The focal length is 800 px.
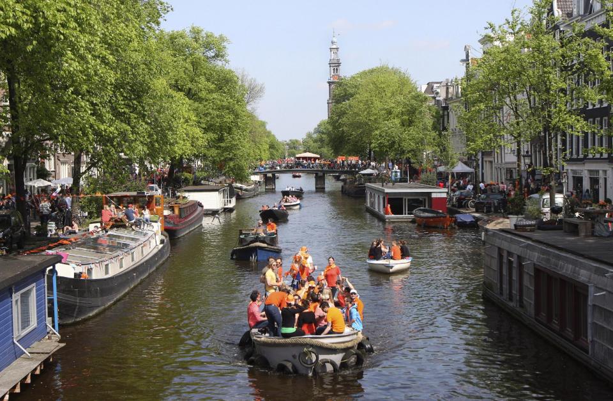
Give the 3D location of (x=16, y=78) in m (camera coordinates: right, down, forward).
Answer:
(-12.05, -5.08, 33.28)

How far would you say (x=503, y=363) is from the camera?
74.8 ft

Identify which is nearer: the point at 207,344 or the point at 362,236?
the point at 207,344

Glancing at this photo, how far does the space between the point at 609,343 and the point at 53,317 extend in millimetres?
16413

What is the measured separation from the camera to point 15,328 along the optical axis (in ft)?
66.6

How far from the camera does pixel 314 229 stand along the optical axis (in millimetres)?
60781

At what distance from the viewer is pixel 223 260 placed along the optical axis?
43.8 m

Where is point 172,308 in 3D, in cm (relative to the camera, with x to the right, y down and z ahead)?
(-516, 417, 3088)

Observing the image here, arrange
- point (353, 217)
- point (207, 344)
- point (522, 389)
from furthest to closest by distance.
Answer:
point (353, 217) → point (207, 344) → point (522, 389)

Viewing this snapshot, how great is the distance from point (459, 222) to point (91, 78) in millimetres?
33120

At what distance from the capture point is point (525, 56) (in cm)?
4984

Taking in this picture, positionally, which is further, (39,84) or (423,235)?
(423,235)

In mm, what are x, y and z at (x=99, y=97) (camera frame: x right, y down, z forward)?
(-9339, -4648, 36156)

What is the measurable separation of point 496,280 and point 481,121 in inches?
1152

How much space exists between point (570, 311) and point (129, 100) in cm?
2659

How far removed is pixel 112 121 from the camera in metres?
38.2

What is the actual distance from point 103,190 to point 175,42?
23.2 metres

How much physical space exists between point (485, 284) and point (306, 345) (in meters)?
13.3

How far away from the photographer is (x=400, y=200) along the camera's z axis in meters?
67.8

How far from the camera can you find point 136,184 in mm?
58344

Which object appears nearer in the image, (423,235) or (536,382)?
(536,382)

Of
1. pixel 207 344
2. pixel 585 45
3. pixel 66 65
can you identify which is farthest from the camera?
pixel 585 45

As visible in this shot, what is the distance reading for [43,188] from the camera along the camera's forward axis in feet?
234
